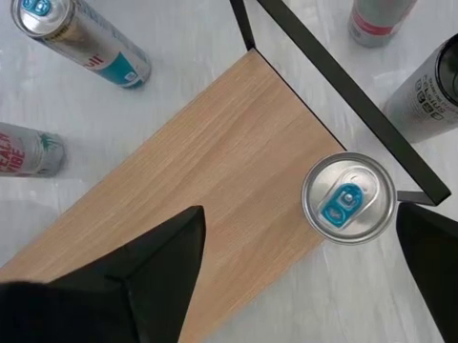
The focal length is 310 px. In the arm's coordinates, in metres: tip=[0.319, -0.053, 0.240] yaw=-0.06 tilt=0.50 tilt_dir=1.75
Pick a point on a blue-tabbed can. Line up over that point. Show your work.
Blue-tabbed can: pixel (348, 199)
Where the gripper would land: (304, 219)
Error right in the image ≈ 0.023 m
Error up in the image ≈ 0.010 m
Image right, in the arm's axes = (cos(yaw), sin(yaw)) = (cos(-0.06), sin(-0.06)) = (0.998, -0.060)
Image up, in the arm's axes = (-sin(yaw), cos(yaw)) = (0.060, 0.998)
Move = error right × image right + error up × image up = 0.023 × (0.998, -0.060) + 0.010 × (0.060, 0.998) = (0.024, 0.009) m
New position = tip + move = (0.319, -0.053) + (0.024, 0.009) = (0.343, -0.044) m
Distance to move = √(0.024² + 0.009²) = 0.026 m
Lined up before the move (within 0.02 m)? 0.026 ≥ 0.02, so no
